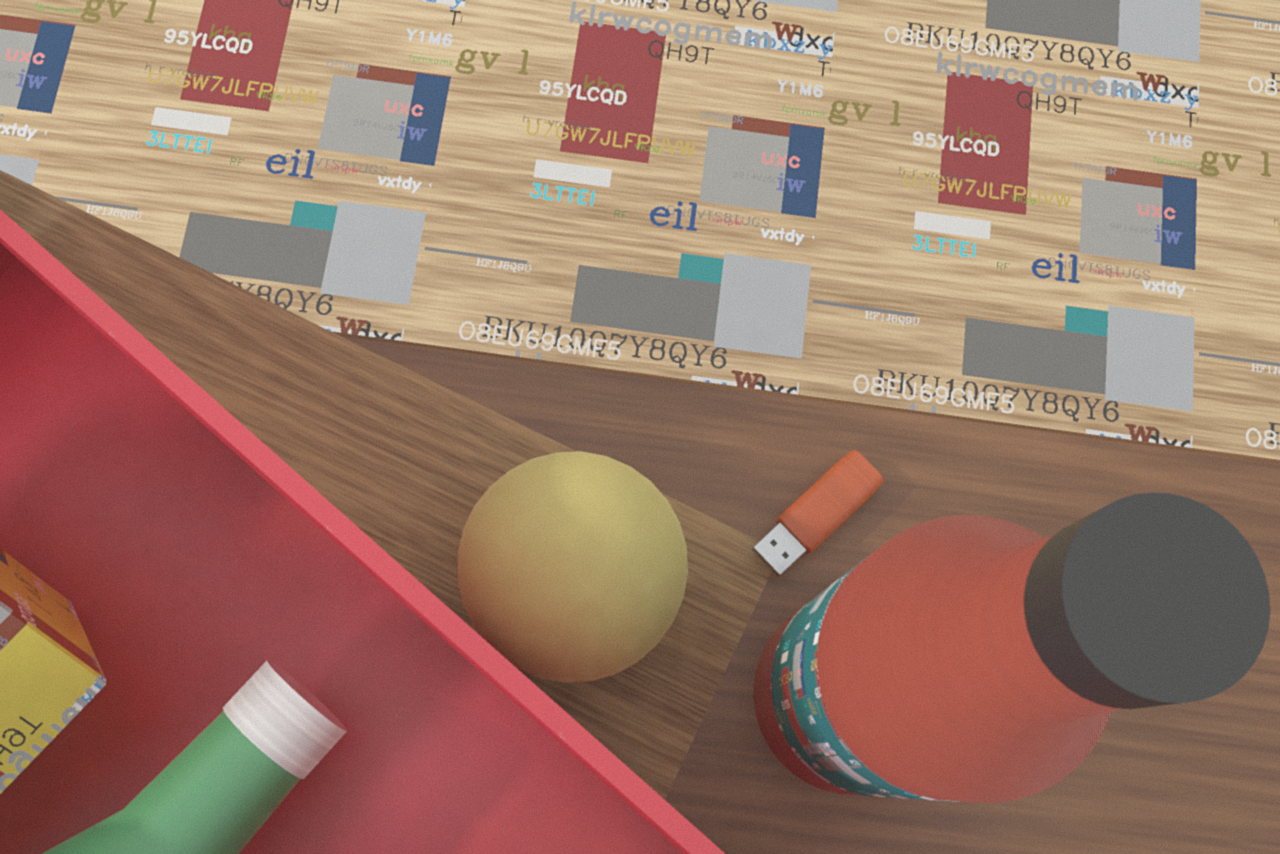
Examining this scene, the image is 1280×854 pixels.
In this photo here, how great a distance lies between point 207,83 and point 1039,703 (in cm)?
107.0

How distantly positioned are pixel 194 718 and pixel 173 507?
0.066m

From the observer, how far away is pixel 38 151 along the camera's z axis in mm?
1110

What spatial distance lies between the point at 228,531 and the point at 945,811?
0.238 m

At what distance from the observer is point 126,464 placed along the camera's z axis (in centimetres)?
41.6

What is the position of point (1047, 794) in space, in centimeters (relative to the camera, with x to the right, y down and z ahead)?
(12.5, 11.3, 40.5)

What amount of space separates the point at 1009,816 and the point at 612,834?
0.122m

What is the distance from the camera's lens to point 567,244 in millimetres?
1108

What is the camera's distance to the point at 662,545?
36.3cm

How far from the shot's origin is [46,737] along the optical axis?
0.342m

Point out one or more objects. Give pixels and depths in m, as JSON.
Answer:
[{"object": "ball", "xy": [572, 566], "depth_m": 0.350}, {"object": "bottle", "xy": [1007, 648], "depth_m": 0.214}]

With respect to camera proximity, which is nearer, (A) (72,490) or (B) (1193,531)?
(B) (1193,531)

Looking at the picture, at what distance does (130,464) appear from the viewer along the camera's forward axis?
41.6cm

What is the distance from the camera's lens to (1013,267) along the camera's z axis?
112.0 centimetres

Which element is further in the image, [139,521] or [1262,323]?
[1262,323]

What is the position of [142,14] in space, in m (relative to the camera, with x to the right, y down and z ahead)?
(-0.433, -0.359, 1.147)

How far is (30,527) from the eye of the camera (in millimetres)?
410
